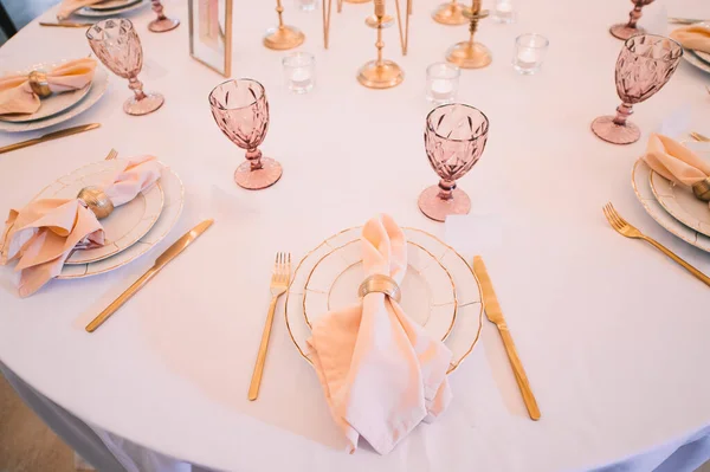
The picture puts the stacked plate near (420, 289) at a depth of 32.5 inches.
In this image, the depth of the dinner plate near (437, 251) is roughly 34.1 inches.
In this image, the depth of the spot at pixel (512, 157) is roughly 41.6 inches.
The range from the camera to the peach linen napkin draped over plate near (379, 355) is 28.2 inches.
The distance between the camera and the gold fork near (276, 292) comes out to 34.0 inches.
